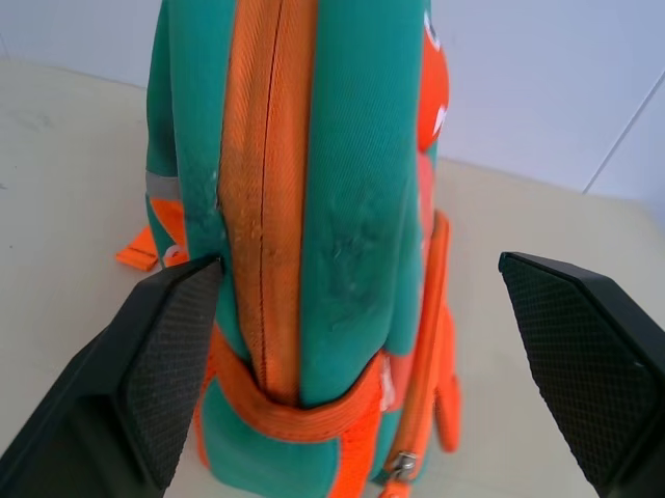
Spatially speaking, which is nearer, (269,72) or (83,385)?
(83,385)

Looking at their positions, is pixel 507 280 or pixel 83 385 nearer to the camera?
pixel 83 385

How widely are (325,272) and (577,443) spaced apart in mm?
59

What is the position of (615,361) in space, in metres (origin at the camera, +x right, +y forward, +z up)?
(0.046, 0.064, -0.018)

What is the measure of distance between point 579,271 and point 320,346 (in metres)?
0.059

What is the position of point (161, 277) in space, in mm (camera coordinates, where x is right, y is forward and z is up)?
(-32, 79, -6)

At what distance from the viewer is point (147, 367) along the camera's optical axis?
6.3cm

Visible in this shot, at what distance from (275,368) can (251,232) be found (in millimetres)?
36

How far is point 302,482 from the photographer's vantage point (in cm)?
12.5

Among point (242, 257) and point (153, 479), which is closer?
point (153, 479)

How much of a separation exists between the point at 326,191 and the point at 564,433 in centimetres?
6.9

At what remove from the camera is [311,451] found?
11.8 cm

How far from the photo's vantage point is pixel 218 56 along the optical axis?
0.310 feet

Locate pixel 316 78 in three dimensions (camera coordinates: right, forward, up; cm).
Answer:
(-0.2, 9.2, 3.8)

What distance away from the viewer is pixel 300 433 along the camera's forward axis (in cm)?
10.9

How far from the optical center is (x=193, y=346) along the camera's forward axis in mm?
82

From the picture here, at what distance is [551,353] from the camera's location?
0.267 ft

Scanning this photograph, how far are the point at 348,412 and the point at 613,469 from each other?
0.195 ft

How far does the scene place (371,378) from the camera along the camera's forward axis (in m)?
0.110

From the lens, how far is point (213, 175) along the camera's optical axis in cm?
9.7

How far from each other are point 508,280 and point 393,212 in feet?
0.111
